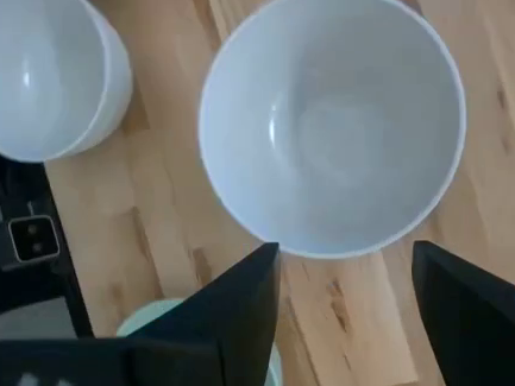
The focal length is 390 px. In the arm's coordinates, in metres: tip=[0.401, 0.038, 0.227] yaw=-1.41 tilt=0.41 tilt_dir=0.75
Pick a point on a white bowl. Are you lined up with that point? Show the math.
White bowl: at (41, 64)
Going straight down, the gripper lands at: (381, 219)
Gap right in the image ≈ -0.325 m
Gap up in the image ≈ 0.133 m
Image right, in the arm's axes = (cos(yaw), sin(yaw)) = (cos(-1.41), sin(-1.41)) = (0.160, -0.987)
Image up, in the arm's axes = (-sin(yaw), cos(yaw)) = (0.987, 0.160)
Move = gap right × image right + gap up × image up = -0.325 × (0.160, -0.987) + 0.133 × (0.987, 0.160) = (0.079, 0.342) m
Target = tip + move = (0.401, 0.038) + (0.079, 0.342) = (0.480, 0.380) m
Length of the move = √(0.079² + 0.342²) = 0.351 m
Lined up (within 0.02 m)? 0.351 ≥ 0.02, so no
